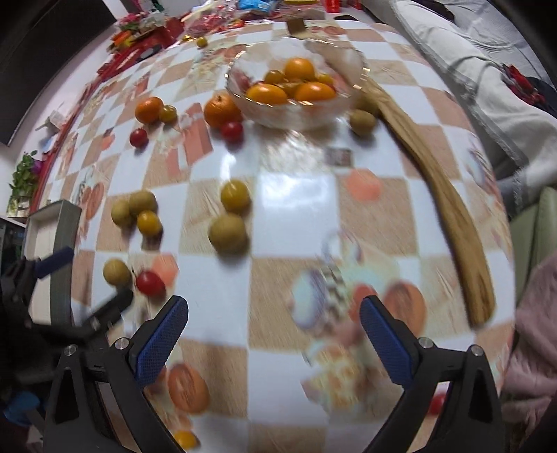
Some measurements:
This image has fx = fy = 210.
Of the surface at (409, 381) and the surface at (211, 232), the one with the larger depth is the surface at (211, 232).
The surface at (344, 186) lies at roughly 6 inches from the camera.
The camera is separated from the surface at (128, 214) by 7 inches.
